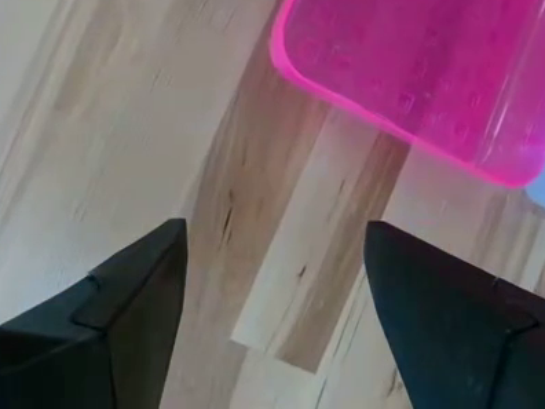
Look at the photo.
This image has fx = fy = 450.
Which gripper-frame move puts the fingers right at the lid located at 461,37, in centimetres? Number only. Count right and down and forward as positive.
[9.9, -3.9, 13.6]
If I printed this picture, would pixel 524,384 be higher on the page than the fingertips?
no
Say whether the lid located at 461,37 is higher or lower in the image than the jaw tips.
higher
